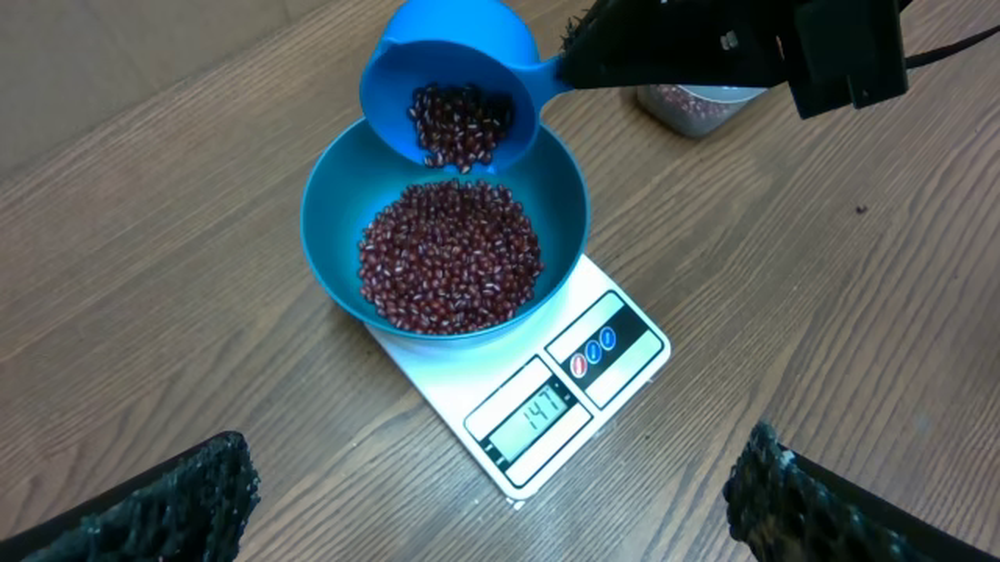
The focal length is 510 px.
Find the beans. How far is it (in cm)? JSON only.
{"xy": [450, 258], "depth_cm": 33.0}
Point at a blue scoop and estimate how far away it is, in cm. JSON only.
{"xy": [457, 25], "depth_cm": 20.7}
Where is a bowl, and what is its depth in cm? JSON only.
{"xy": [336, 234], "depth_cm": 32.3}
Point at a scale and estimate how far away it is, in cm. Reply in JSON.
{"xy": [633, 334], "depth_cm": 35.2}
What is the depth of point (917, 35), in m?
0.520
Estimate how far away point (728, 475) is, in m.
0.330
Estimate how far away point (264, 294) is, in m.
0.379
